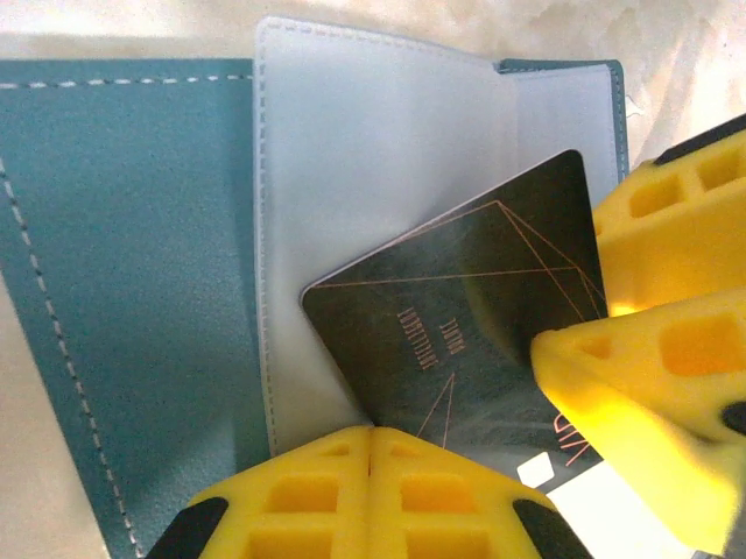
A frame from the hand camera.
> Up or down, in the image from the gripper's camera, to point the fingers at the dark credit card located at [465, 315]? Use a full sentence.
Per the wrist feed, pointing the jaws at the dark credit card located at [465, 315] needs a move up.
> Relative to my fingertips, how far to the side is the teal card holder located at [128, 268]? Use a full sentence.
Measured left/right from the fingertips, the teal card holder located at [128, 268] sits 0.037 m to the left.
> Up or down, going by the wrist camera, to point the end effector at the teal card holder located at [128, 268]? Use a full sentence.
To line up on the teal card holder located at [128, 268], the camera view shows the gripper should go up.
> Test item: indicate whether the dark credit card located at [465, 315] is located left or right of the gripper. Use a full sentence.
To reach the dark credit card located at [465, 315], the hand has to go right.
